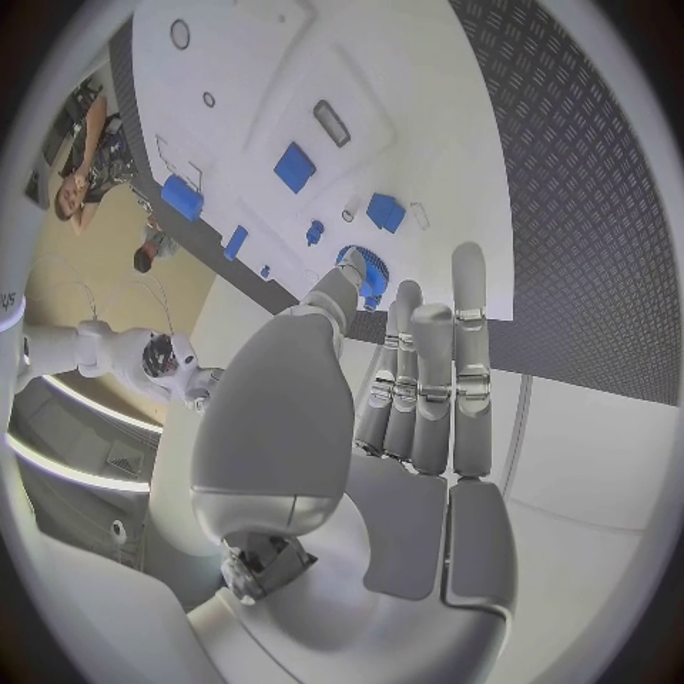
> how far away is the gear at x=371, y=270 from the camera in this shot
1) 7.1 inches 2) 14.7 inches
1
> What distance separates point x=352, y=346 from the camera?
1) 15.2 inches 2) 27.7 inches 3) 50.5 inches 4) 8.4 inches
3
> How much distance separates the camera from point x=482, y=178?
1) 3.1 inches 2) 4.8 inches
1
